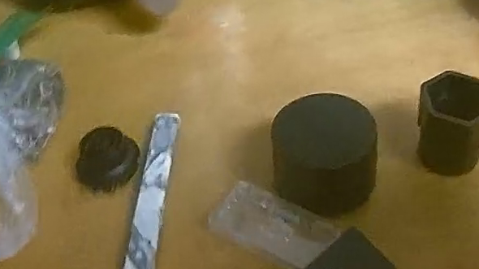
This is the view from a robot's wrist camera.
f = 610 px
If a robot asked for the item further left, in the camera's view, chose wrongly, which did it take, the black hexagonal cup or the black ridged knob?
The black hexagonal cup
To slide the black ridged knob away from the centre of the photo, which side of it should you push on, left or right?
Right
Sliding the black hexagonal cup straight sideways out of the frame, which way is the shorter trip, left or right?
Right
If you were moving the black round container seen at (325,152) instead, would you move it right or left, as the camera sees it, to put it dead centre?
Left
